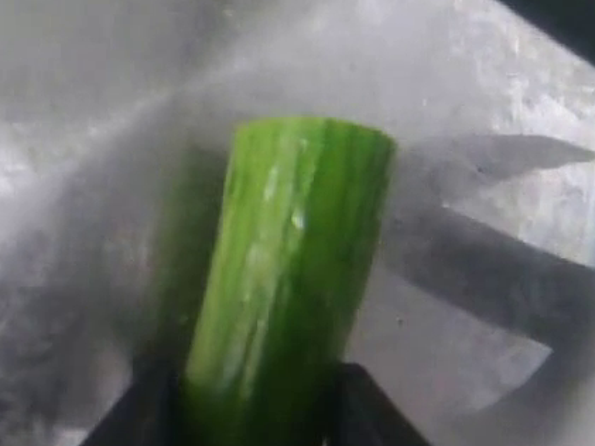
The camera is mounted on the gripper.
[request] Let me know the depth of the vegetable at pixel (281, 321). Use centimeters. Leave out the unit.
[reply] 9.9
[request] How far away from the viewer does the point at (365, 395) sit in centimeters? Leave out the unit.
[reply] 10.4
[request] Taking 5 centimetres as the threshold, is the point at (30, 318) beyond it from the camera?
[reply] yes
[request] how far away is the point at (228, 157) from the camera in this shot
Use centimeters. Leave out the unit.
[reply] 13.0
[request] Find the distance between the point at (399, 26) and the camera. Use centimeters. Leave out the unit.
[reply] 14.8
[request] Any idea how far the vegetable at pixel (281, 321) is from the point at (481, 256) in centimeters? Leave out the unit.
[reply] 7.0
